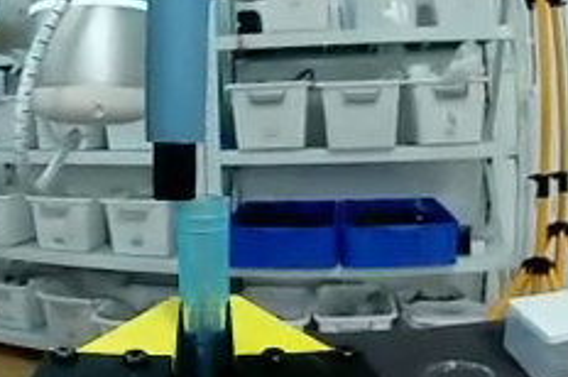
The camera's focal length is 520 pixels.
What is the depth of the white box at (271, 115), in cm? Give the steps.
Physical size: about 24.7 cm
Edge pixels: (233, 115), (304, 115)
Apparent size = 304 - 233 = 71 px
Depth = focal length * physical size / apparent size = 520 * 24.7 / 71 = 180.9 cm
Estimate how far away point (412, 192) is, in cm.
220.3
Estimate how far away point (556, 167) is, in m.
1.914
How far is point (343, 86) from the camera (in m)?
1.680
